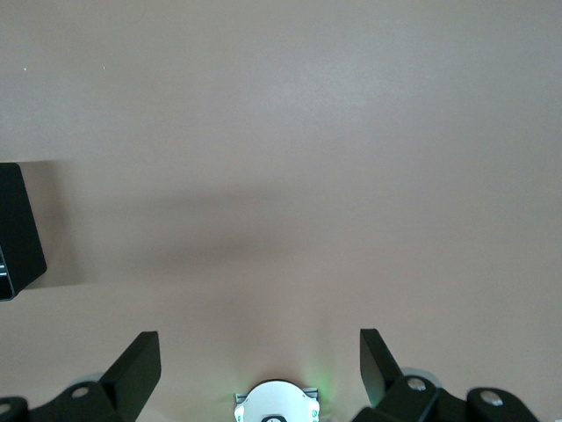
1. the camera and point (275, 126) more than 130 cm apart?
no
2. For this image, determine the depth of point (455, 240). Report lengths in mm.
678 mm
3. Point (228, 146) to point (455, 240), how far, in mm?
484 mm
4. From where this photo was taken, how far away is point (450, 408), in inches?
4 in
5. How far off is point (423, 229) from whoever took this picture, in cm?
67 cm
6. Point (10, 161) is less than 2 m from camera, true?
yes
